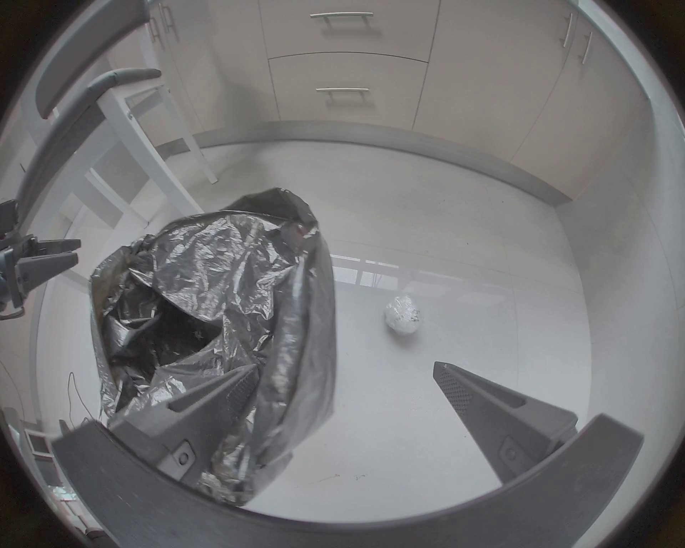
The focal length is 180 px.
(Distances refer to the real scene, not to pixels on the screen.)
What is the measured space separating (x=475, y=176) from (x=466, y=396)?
32.07 inches

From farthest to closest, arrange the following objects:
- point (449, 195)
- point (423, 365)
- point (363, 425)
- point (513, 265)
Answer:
1. point (449, 195)
2. point (513, 265)
3. point (423, 365)
4. point (363, 425)

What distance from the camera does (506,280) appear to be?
0.398 metres

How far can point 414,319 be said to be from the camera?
30.1cm

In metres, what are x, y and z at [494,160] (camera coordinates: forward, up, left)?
(0.507, 0.430, -0.577)

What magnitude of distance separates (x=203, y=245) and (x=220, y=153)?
849mm

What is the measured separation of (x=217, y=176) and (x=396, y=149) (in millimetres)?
691

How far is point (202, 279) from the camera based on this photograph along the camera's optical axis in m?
0.124

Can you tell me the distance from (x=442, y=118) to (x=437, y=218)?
0.324 metres

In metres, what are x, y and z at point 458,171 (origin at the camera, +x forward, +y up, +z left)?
(0.576, 0.392, -0.444)

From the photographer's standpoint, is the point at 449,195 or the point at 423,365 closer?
the point at 423,365

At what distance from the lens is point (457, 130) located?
432 mm

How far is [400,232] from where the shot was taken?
1.488 feet

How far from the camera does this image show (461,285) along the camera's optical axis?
395mm

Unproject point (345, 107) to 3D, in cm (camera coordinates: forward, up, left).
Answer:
(45.8, 52.3, -1.1)

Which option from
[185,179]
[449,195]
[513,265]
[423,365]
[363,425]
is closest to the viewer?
[363,425]

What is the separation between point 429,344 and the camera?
1.125ft

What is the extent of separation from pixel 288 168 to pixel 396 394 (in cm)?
70.3

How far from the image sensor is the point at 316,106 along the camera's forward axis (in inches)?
18.29

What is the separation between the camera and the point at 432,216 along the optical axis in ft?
1.568

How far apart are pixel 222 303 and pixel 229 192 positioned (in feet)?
1.873

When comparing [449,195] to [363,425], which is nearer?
[363,425]

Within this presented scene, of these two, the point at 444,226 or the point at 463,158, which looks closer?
the point at 444,226
